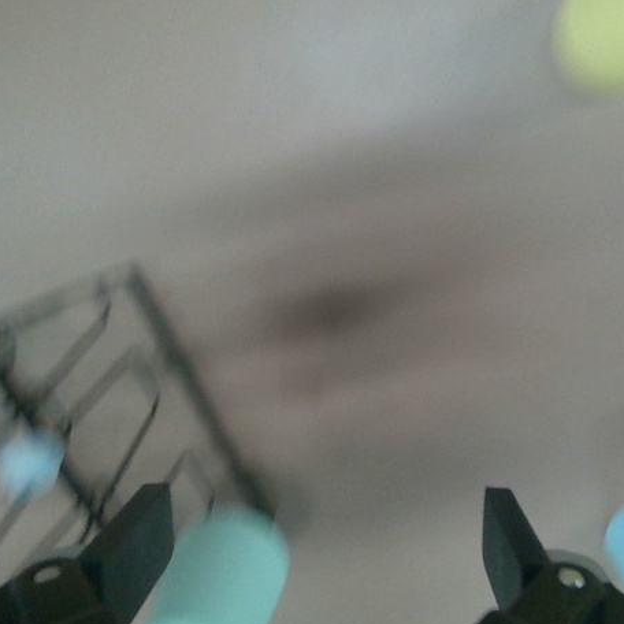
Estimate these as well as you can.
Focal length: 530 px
Estimate how far the light blue tumbler at (222, 580) sits to the left or right of the gripper tips.
Looks like 7.6 cm to the left.

How far should I advance the hand so its fingertips are level with the light blue tumbler at (222, 580)?
14.2 cm more.

